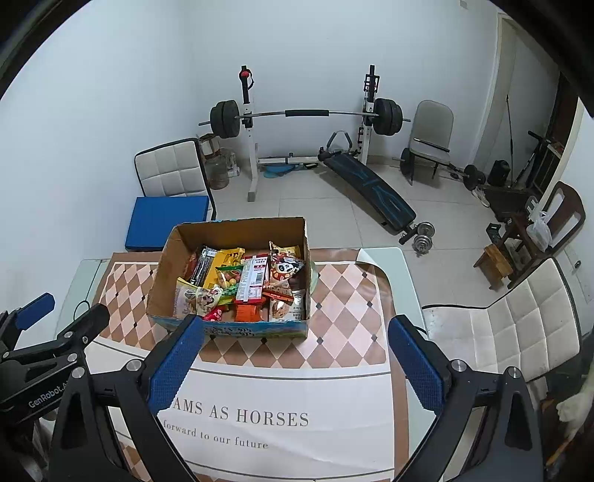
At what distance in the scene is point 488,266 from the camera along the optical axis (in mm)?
1253

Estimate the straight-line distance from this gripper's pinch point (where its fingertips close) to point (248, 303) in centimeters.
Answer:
34.3

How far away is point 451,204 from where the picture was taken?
1782 millimetres

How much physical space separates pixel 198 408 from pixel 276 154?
2.051m

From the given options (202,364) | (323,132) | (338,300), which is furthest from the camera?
(323,132)

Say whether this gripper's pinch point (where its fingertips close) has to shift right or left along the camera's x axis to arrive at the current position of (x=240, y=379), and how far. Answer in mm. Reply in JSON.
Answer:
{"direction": "left", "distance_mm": 113}

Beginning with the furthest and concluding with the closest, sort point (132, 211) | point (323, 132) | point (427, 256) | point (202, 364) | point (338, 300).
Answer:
1. point (323, 132)
2. point (427, 256)
3. point (132, 211)
4. point (338, 300)
5. point (202, 364)

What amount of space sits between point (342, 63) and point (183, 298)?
73.82 inches

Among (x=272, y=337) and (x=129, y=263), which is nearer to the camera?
(x=272, y=337)

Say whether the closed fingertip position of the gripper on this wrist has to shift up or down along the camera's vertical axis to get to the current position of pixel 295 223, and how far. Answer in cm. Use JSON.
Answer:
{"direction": "up", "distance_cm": 10.5}

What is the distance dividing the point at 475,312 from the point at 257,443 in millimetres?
930

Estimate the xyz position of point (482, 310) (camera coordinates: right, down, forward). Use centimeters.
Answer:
(80.8, 25.2, 72.3)

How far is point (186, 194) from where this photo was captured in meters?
1.078

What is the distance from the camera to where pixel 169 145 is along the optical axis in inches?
35.32

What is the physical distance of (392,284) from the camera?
52.8 centimetres

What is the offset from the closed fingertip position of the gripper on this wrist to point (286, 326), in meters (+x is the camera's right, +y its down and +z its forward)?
(-0.018, 0.094, 0.258)

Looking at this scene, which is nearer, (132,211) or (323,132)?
(132,211)

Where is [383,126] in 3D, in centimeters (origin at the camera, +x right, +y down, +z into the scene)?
(61.4, -88.5, 135.9)

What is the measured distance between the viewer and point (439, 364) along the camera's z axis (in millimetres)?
72

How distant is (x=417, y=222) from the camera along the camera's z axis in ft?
5.316

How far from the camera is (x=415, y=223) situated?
1.607 metres

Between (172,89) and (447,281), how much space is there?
7.461 ft

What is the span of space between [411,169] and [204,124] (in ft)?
6.021

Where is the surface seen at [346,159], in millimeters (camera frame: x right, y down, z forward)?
(422, -770, 1771)

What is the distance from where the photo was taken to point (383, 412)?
1.130ft

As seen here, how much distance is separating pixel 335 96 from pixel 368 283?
1682mm

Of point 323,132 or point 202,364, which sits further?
point 323,132
